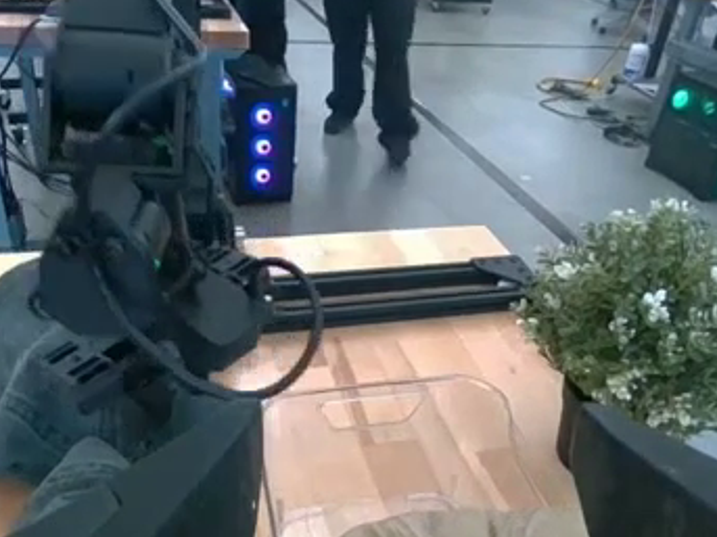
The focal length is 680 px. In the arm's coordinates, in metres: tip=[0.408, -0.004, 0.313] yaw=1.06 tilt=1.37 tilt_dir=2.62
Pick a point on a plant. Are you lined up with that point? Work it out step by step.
Plant: at (657, 320)
Where the gripper would land if it went straight down: below the image
Gap right in the image ≈ 0.185 m
Gap up in the image ≈ 0.278 m
Image right, in the arm's axes = (cos(yaw), sin(yaw)) = (cos(1.06), sin(1.06)) = (0.489, 0.872)
Image up, in the arm's axes = (-sin(yaw), cos(yaw)) = (-0.872, 0.489)
Move = gap right * image right + gap up * image up = 0.185 * (0.489, 0.872) + 0.278 * (-0.872, 0.489) = (-0.152, 0.297) m
Target = tip + move = (0.408, -0.004) + (-0.152, 0.297) = (0.256, 0.293) m
Length of the move = sqrt((-0.152)^2 + 0.297^2) = 0.334 m
Lined up (within 0.02 m)? 0.334 >= 0.02, so no
